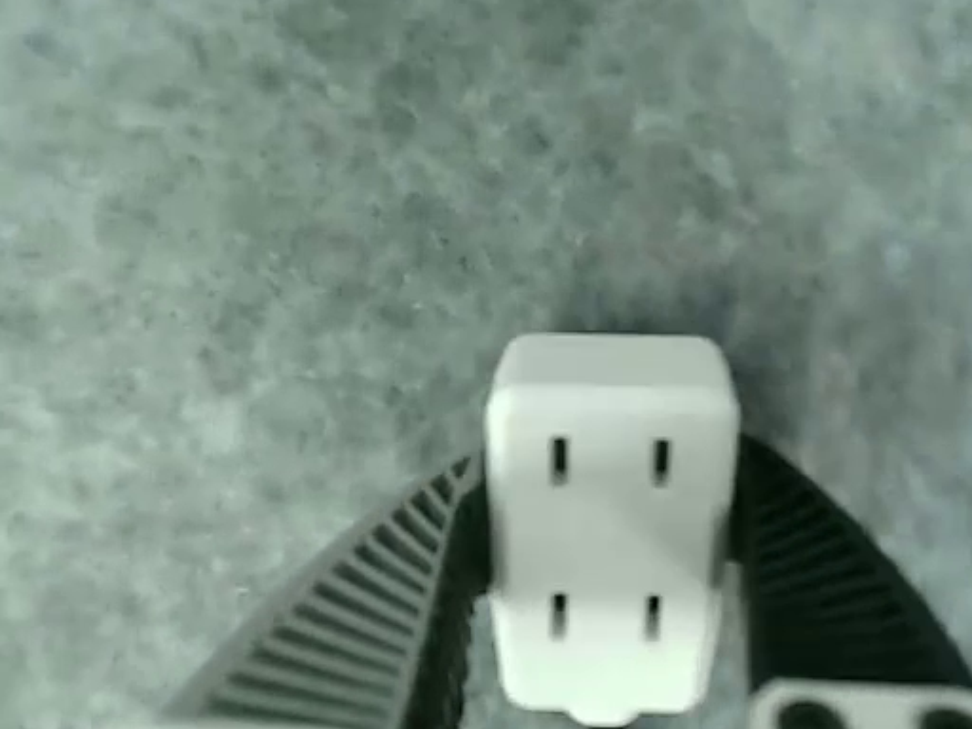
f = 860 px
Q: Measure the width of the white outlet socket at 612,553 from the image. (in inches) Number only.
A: 1.1
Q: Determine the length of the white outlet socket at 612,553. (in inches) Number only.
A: 1.9
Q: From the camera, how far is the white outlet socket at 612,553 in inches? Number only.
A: 3.9
